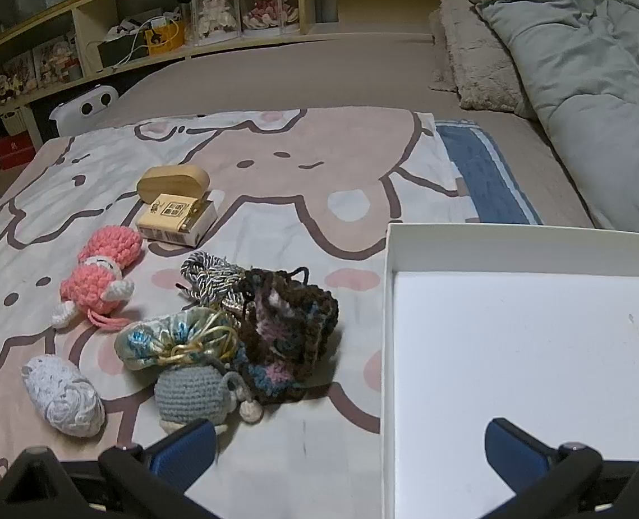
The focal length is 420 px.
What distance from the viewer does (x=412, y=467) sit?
0.226 m

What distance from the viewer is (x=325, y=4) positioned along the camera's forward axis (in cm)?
120.5

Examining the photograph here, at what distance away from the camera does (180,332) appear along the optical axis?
252 mm

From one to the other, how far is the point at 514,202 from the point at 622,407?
27.5cm

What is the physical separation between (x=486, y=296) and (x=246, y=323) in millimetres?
195

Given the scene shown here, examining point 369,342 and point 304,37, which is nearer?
point 369,342

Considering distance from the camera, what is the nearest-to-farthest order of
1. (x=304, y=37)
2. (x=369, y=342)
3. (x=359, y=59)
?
(x=369, y=342), (x=359, y=59), (x=304, y=37)

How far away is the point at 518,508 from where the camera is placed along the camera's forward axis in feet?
0.181

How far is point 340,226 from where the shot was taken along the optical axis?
1.386ft

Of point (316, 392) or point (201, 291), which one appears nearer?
point (316, 392)

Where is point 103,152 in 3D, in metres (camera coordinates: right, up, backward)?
(-0.364, 0.190, -0.622)

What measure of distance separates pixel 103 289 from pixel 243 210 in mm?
181

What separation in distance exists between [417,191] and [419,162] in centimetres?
6.0

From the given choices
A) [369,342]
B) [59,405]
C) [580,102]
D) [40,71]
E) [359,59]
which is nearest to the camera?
[59,405]

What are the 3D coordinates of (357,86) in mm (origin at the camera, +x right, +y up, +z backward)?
(71, 355, -795)

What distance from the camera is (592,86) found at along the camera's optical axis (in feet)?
1.628

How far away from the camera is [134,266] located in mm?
401

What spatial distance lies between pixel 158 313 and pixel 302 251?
147mm

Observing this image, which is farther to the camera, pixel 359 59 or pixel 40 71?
pixel 40 71

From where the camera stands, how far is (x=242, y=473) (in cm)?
23.4

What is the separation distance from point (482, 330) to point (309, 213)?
22.3 centimetres

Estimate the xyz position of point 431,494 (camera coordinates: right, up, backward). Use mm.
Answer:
(65, -137, -211)

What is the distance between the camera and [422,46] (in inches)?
38.26
